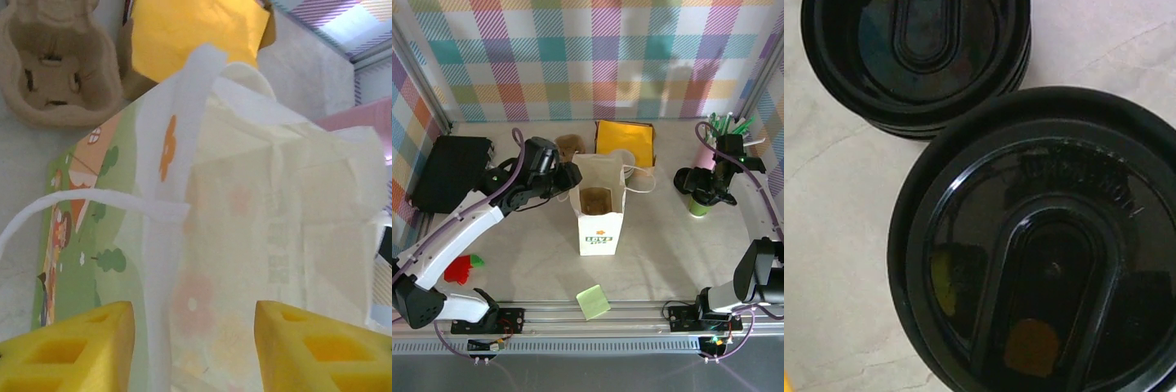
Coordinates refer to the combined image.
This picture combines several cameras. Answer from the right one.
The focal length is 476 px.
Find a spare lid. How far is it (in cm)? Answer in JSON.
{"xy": [917, 21], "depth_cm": 19.8}
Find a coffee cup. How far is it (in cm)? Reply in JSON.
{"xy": [1057, 257], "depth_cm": 11.4}
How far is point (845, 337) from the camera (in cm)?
24.8
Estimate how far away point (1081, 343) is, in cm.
11.2
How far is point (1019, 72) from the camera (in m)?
0.19
